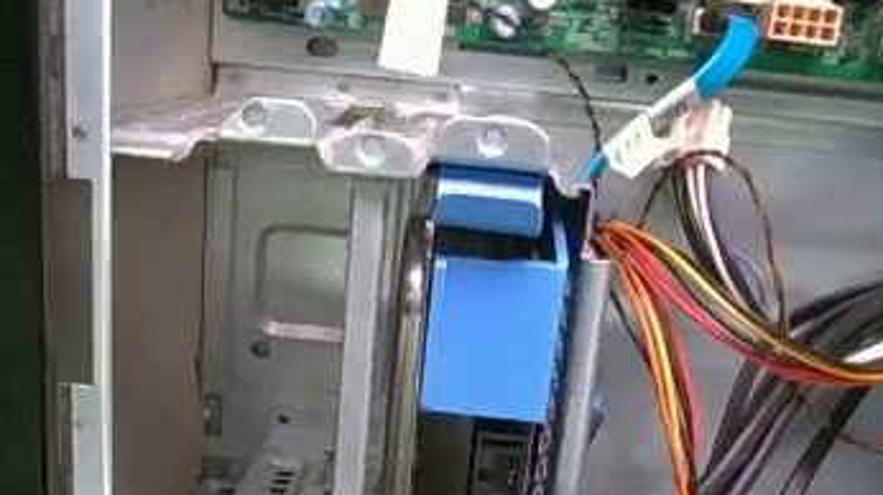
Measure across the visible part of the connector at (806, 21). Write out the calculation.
Physical size ≈ 1.9 cm
Edges: (770, 17), (841, 26)
Size in pixels = √((841 − 770)² + (26 − 17)²) = 72 px
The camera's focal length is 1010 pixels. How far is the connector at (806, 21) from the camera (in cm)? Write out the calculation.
Distance from the camera = focal length × physical size ÷ size in pixels = 1010 × 1.9 ÷ 72 = 26.7 cm
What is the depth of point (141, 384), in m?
0.26
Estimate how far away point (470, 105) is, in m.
0.30
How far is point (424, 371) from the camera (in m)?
0.16
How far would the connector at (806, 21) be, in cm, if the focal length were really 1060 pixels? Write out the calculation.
Distance from the camera = focal length × physical size ÷ size in pixels = 1060 × 1.9 ÷ 72 = 28.0 cm
